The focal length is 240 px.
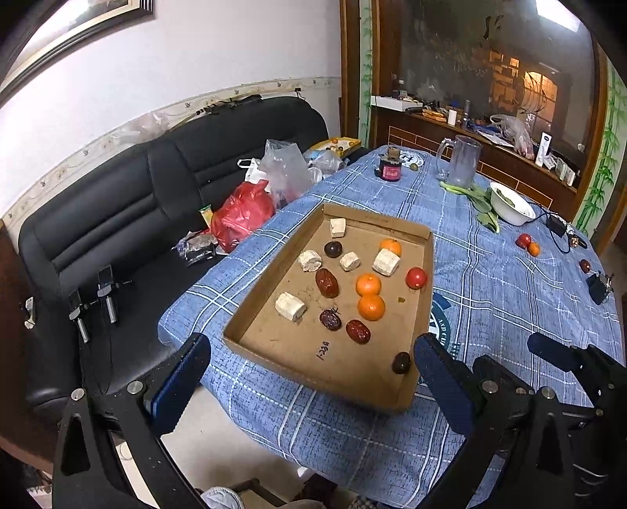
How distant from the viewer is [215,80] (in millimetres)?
947

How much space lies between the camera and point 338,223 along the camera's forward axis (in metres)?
0.395

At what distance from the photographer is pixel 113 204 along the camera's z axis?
733 millimetres

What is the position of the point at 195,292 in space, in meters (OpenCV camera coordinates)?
(-0.171, 0.042, 0.321)

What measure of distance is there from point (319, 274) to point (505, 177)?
107.3 cm

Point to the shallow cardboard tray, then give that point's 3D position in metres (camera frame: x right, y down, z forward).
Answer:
(425,282), at (0.162, 0.027, 0.317)

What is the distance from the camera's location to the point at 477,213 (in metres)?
0.479

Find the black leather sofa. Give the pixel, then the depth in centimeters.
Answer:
(118, 212), 75.7 centimeters

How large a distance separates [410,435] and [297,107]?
1484 mm

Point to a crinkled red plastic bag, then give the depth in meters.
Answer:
[241,219], 0.773 meters

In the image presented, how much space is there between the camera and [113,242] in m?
0.757

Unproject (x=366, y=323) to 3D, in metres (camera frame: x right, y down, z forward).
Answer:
(0.067, 0.074, 0.288)

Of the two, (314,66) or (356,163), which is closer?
(356,163)

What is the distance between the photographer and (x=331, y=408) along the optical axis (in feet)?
0.697

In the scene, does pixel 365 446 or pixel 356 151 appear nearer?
pixel 365 446

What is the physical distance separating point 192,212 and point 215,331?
867 millimetres

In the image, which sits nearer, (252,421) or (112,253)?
(252,421)

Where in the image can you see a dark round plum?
(333,249)

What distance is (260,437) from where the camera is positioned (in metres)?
0.223

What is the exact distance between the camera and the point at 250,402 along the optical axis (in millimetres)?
221

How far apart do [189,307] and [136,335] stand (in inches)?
23.00
